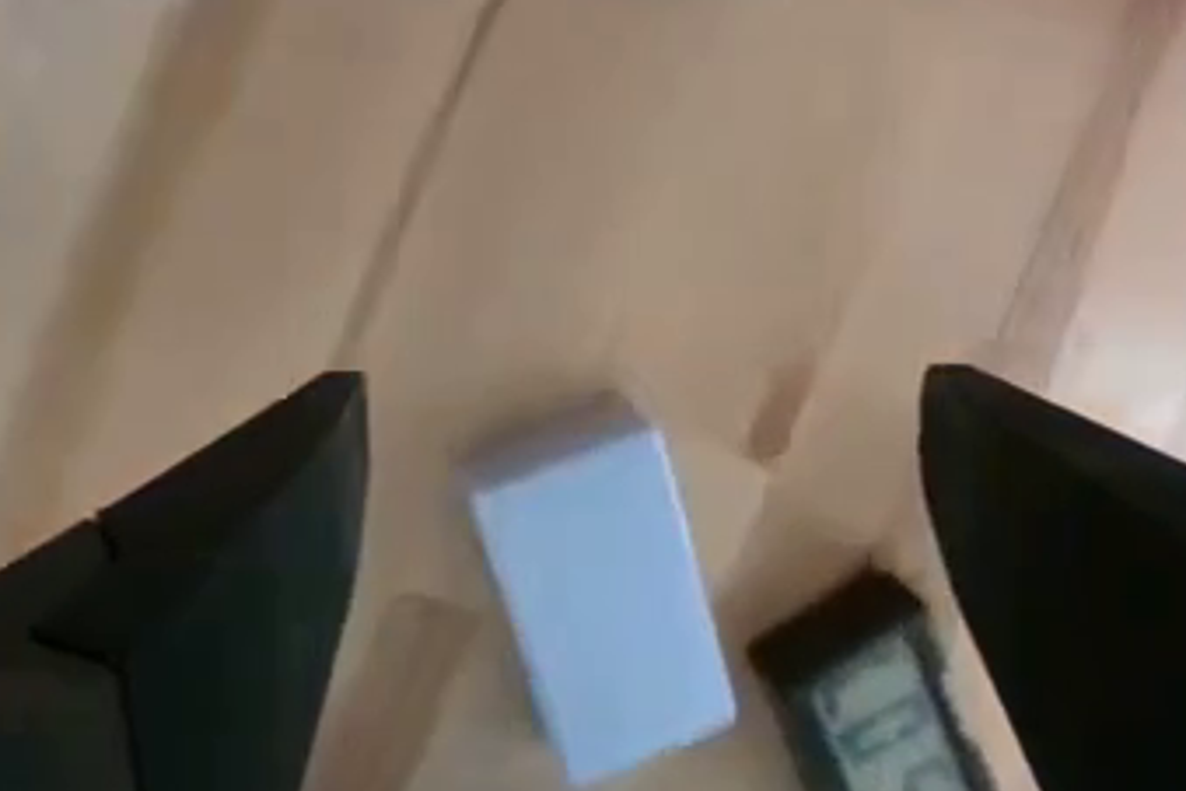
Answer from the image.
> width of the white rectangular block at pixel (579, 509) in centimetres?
~3.4 cm.
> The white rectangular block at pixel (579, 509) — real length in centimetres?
~6.4 cm.
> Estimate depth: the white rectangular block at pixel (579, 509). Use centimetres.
~19.3 cm.
